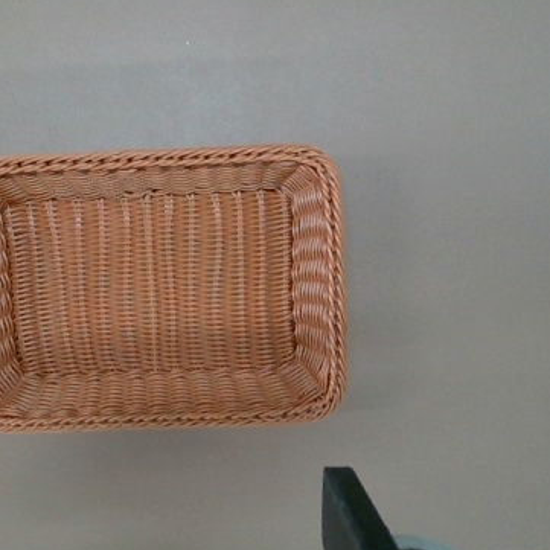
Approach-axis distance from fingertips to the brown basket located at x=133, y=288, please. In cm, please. 40.7 centimetres
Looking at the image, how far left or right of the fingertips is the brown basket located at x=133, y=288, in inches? left: 1.7 inches
